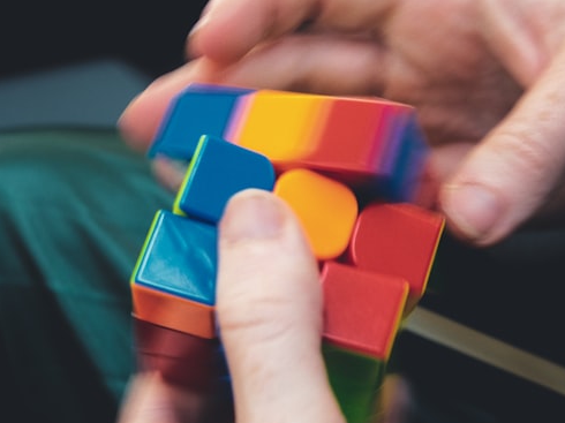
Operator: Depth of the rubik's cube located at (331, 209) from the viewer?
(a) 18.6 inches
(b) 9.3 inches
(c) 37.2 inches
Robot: (b)
